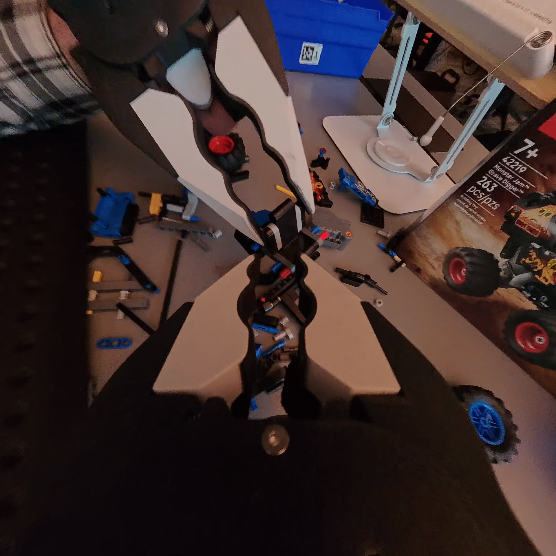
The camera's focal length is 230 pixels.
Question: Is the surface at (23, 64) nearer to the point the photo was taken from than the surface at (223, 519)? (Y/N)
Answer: N

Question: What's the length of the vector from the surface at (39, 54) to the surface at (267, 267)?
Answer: ~0.242 m

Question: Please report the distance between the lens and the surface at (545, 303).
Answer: ~0.199 m

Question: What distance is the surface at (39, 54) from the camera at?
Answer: ~0.178 m

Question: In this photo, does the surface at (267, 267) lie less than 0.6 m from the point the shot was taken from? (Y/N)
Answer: Y

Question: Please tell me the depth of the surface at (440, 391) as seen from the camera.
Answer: ~0.063 m

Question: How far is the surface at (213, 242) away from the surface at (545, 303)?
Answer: ~0.308 m

